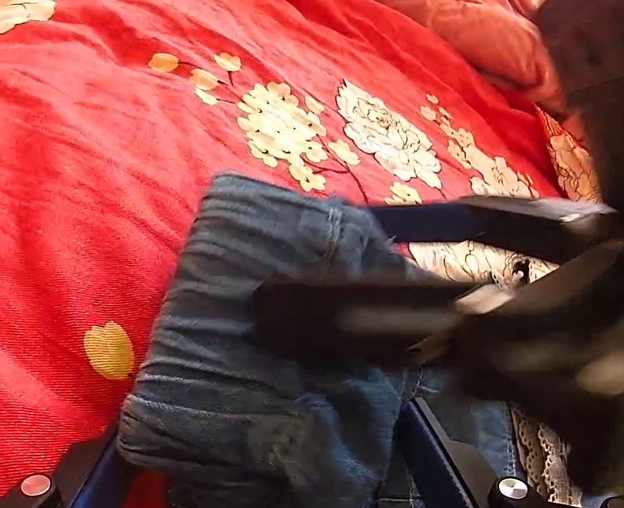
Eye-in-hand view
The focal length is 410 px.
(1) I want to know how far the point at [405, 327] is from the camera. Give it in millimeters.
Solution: 69 mm
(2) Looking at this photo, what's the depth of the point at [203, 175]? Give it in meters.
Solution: 0.174 m
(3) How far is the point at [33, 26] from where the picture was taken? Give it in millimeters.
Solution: 170 mm
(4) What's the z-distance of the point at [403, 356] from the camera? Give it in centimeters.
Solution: 7.2 cm
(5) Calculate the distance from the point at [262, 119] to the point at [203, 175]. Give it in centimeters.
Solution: 7.7 cm
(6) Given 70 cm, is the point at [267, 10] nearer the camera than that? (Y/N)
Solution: Y
